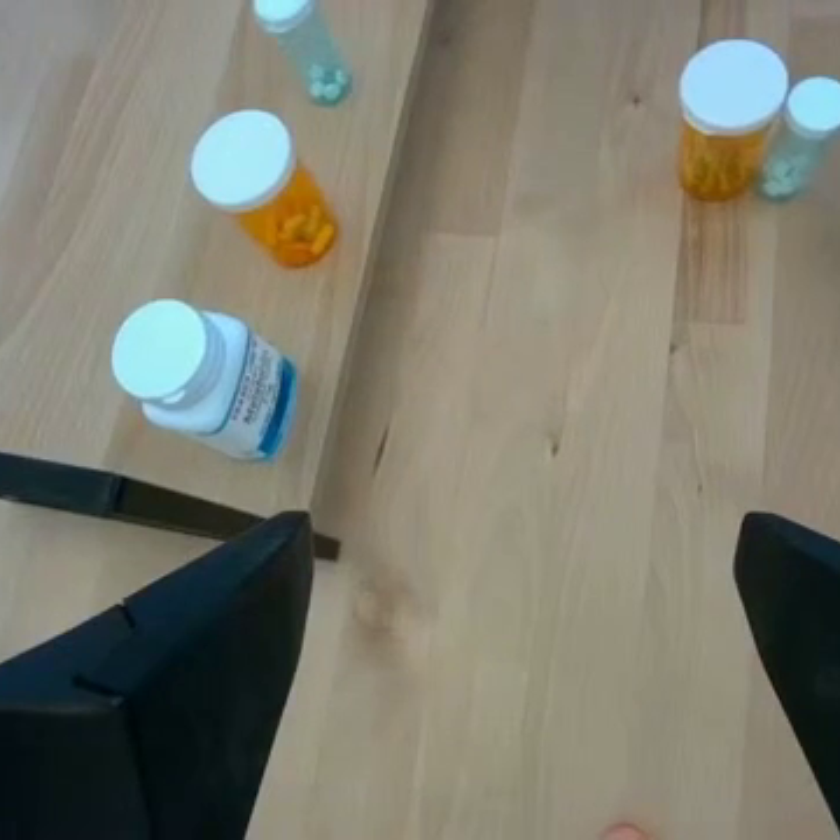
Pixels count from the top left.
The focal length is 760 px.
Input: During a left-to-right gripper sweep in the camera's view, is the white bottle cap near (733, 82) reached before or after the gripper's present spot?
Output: after
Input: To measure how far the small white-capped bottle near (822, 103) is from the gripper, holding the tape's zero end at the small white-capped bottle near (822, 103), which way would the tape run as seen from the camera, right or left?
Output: left
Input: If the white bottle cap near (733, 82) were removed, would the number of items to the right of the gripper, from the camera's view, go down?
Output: yes
